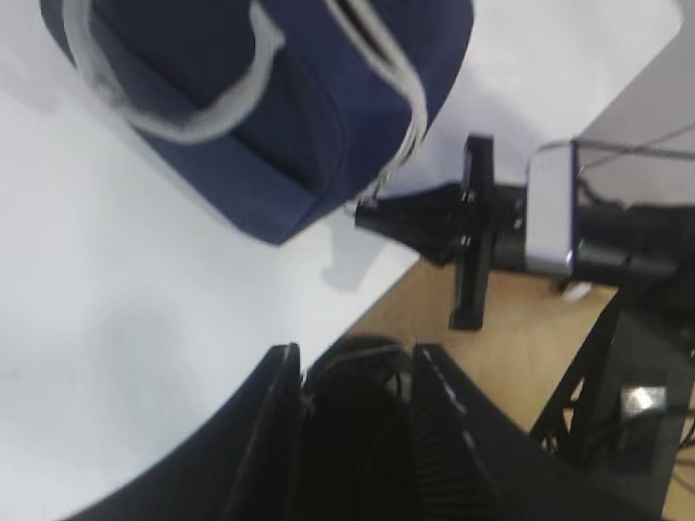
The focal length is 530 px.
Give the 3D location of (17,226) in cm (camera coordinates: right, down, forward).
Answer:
(-22.4, -1.1, 36.6)

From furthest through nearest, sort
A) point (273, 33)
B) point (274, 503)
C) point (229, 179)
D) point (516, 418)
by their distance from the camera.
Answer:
point (516, 418), point (229, 179), point (273, 33), point (274, 503)

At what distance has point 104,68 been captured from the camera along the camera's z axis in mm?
292

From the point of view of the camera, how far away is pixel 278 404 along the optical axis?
3.55 inches

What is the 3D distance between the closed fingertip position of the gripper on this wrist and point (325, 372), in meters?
0.968

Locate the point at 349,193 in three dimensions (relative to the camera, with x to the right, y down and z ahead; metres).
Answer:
(0.001, -0.028, 0.307)

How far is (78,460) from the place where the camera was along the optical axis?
0.354m

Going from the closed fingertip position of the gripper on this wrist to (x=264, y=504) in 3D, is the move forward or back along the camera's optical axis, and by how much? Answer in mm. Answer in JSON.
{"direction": "back", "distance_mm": 42}

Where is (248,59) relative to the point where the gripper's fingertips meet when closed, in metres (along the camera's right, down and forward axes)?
(-0.049, -0.120, 0.128)

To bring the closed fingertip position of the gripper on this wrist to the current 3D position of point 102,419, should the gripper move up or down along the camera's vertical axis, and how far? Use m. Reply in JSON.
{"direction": "down", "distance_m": 0.083}

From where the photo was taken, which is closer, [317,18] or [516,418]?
[317,18]

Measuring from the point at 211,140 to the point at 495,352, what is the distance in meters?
1.217

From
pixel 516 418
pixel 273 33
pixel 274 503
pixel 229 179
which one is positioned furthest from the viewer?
pixel 516 418

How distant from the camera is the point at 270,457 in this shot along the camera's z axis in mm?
83

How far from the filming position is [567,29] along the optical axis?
56.8 centimetres

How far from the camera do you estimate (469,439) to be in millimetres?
80

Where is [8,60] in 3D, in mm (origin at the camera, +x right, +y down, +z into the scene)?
(-241, -130, 383)

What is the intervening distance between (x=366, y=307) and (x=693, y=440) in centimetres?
41.7

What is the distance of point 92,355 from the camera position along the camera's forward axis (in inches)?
14.45

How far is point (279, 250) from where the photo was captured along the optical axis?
1.392 feet

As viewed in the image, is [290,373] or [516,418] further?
[516,418]

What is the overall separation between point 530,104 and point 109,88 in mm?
395

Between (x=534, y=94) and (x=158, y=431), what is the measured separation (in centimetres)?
45.4

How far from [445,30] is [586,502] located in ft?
0.855

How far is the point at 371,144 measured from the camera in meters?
0.266

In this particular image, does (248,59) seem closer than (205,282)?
Yes

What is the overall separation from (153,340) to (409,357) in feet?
2.656
